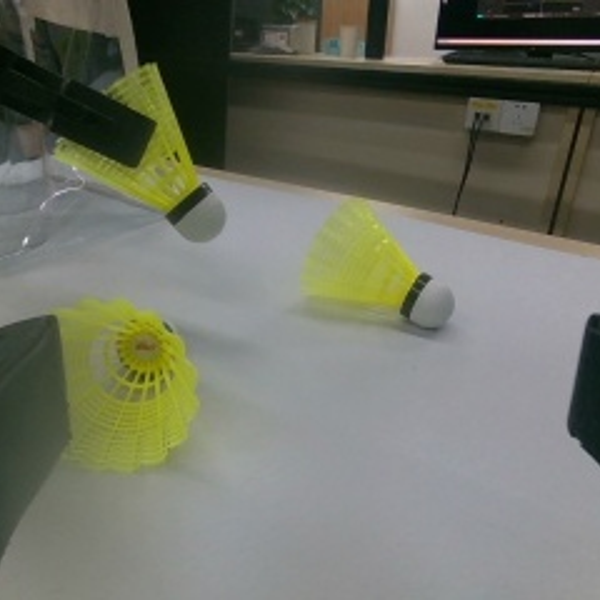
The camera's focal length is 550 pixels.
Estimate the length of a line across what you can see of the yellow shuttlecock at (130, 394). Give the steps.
Physical size ≈ 6.2 cm
Endpoints: (122, 300), (137, 469)
Apparent size = √((137 − 122)² + (469 − 300)²) = 170 px
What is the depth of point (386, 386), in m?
0.250
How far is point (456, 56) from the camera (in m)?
1.647
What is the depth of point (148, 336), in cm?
23.2
